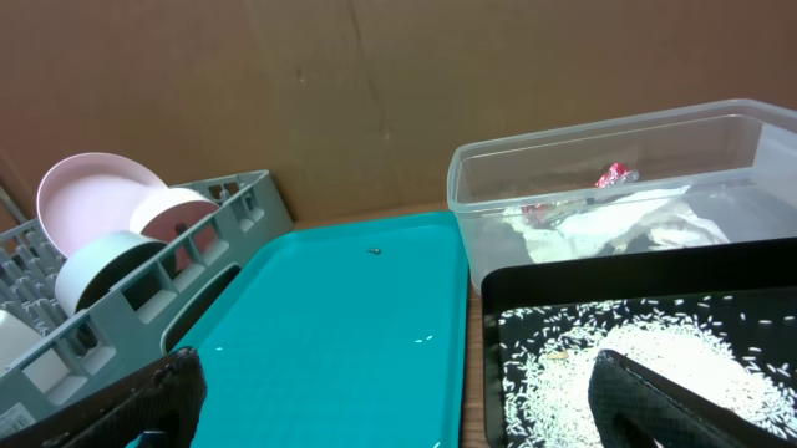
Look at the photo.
<question>How far forward is the black tray located at <745, 269>, measured from the fingertips along where the gripper points in metres? A rough figure will do. Answer in JSON.</question>
<answer>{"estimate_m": 0.21}</answer>
<question>left/right distance from the fingertips to the black tray located at <745, 269>
Measure in metres. A rough figure will do. Answer in JSON. Positive means right.</question>
<answer>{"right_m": 0.28}</answer>
